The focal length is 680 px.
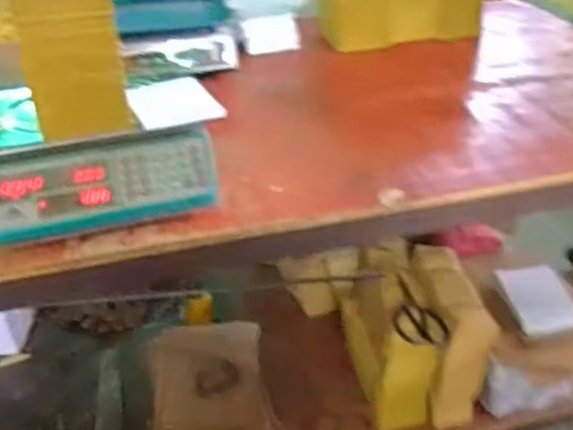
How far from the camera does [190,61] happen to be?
1.315 meters

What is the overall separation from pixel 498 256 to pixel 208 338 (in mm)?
602

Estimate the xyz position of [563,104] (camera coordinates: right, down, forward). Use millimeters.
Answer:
(496, -199, 1185)

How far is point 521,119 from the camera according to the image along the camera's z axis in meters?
1.177

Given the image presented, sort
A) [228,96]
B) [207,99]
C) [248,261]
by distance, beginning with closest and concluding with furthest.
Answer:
[207,99] → [228,96] → [248,261]

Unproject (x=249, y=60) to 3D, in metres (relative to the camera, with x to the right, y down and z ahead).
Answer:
(-0.076, -0.320, 1.432)

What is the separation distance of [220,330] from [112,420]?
259mm

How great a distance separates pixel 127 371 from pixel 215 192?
2.118ft

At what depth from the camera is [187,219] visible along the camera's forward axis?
90.9 centimetres

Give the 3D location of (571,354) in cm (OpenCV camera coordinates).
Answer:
(50.6, 24.9, 116.9)

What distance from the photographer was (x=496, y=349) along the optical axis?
46.43 inches

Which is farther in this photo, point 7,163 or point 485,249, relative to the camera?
point 485,249

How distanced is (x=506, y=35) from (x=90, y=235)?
1059 mm

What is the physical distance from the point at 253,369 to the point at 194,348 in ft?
0.375

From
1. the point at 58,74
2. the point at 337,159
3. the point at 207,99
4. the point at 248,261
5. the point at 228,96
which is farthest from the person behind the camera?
the point at 248,261

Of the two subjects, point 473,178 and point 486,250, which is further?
point 486,250

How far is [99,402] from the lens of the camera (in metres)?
1.365

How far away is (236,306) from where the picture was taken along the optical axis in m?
1.618

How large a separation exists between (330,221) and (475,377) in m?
0.494

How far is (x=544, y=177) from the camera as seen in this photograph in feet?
3.279

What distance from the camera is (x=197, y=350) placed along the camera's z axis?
1.248m

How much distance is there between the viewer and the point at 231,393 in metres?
1.192

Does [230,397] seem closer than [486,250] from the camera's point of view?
Yes
